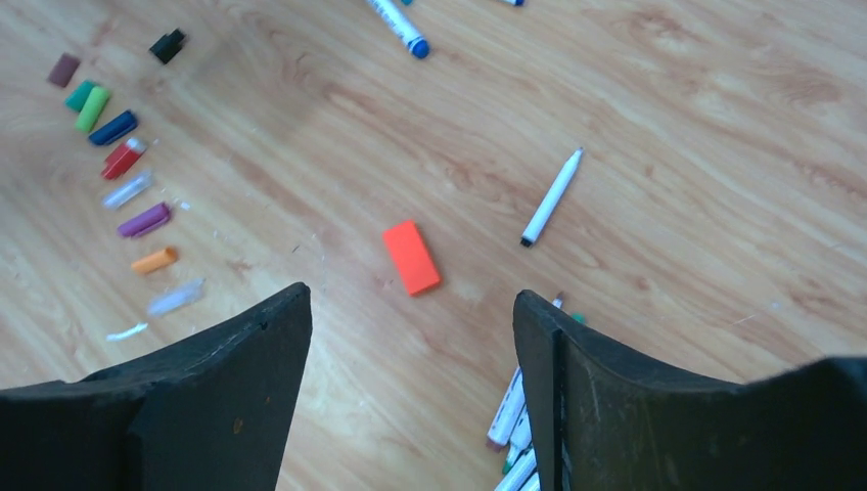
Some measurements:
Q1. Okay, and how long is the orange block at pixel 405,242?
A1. 0.049 metres

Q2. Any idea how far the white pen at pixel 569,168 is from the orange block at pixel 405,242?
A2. 0.131 metres

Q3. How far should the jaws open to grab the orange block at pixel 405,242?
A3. 0.024 metres

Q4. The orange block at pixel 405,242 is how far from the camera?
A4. 0.313 metres

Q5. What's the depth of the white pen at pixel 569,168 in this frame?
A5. 0.317 metres

